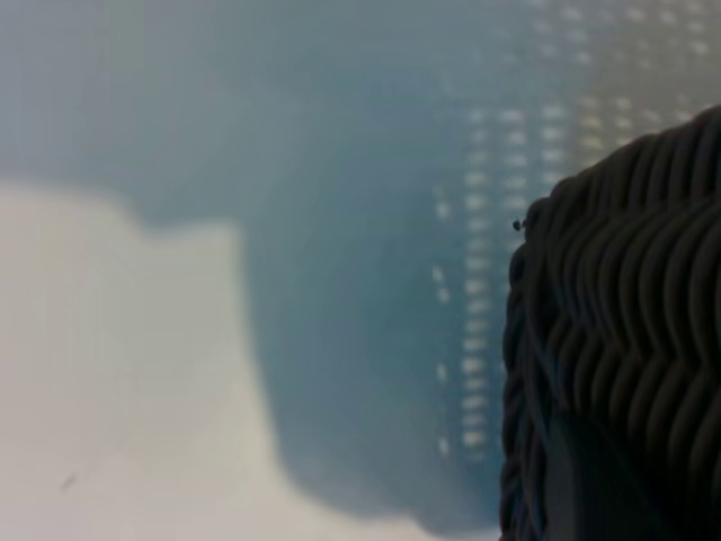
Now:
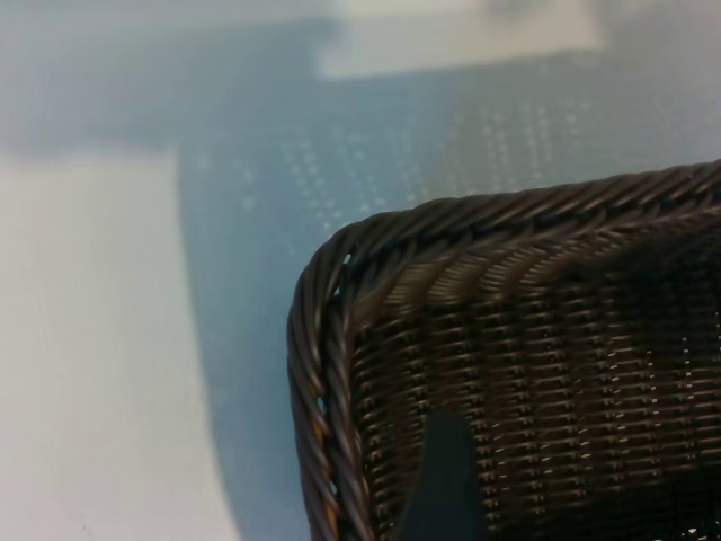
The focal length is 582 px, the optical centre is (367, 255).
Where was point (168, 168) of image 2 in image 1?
out of view
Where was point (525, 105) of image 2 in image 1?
out of view
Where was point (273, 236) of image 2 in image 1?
[481, 96]
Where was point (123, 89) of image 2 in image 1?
out of view
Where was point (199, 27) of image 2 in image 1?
out of view
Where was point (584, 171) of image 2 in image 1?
out of view
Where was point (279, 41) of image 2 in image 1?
out of view
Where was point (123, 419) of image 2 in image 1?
[243, 340]
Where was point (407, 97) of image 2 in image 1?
out of view
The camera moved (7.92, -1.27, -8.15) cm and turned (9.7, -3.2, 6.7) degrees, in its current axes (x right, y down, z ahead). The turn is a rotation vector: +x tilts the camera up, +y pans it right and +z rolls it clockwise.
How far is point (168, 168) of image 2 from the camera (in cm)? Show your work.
Match in image 1: out of view, so can't triangulate
Depth by eye ≈ 24.1 cm
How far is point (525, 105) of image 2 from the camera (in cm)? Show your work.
Match in image 1: out of view, so can't triangulate
Depth by eye ≈ 27.8 cm
